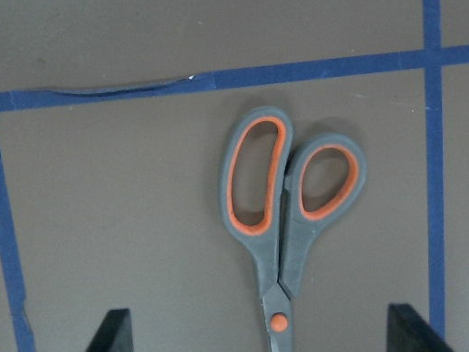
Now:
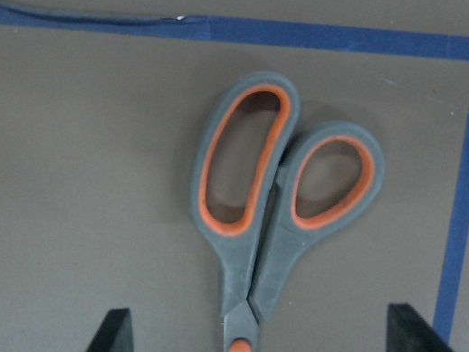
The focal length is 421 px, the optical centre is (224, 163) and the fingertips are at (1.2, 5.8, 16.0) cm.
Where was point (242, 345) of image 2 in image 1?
[279, 318]
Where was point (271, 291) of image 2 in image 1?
[295, 273]
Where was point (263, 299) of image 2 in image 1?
[290, 279]
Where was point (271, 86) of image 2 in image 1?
[268, 117]
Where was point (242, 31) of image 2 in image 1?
[239, 78]
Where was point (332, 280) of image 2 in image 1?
[341, 255]
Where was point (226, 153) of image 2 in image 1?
[243, 172]
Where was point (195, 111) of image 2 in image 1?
[214, 145]
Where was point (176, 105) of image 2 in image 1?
[199, 143]
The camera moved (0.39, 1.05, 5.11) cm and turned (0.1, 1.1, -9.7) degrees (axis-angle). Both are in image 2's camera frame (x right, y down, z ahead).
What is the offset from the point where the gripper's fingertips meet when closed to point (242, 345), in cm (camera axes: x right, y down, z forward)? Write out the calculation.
Match in image 1: (279, 318)
Lens distortion: small
Without the rotation = (279, 318) rotated by (-0.1, -1.1, 9.7) degrees = (244, 325)
Shift in y = 325 - 345 = -20 px
Pixels from centre = 325 - 163 = 162 px
Depth = (focal length · move down - pixels from centre · move ahead) / shift = (421 · 1.05 - 162 · 5.11) / (-20) = (442.05 - 827.82) / (-20) = -385.77 / (-20) = 19.3 cm
Right of the camera = (x - centre x) · depth / focal length = (242 - 224) · 19.3 / 421 = 0.8 cm
Down from the camera = (y - centre y) · depth / focal length = (345 - 163) · 19.3 / 421 = 8.3 cm
Offset = (right, down, depth) - fingertips = (0.8, 8.3, 19.3) - (1.2, 5.8, 16.0) = (-0.4, 2.5, 3.3) cm
Between the fingers? no
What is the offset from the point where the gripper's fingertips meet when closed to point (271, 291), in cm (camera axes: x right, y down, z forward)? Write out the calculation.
Match in image 1: (295, 273)
Lens distortion: small
Without the rotation = (295, 273) rotated by (-0.1, -1.1, 9.7) degrees = (267, 283)
Shift in y = 283 - 291 = -8 px, too small to triangulate
Estimated depth ≈ 18.1 cm
Right of the camera = (x - centre x) · depth / focal length = (271 - 224) · 18.1 / 421 = 2.0 cm
Down from the camera = (y - centre y) · depth / focal length = (291 - 163) · 18.1 / 421 = 5.5 cm
Offset = (right, down, depth) - fingertips = (2.0, 5.5, 18.1) - (1.2, 5.8, 16.0) = (0.8, -0.3, 2.1) cm
Between the fingers? no
